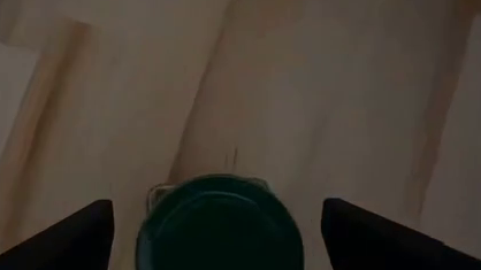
Q1. Depth to the lid @ 220,244, please. [centimeters] A rough figure will do. Say it as you would aloud.
A1. ten centimetres

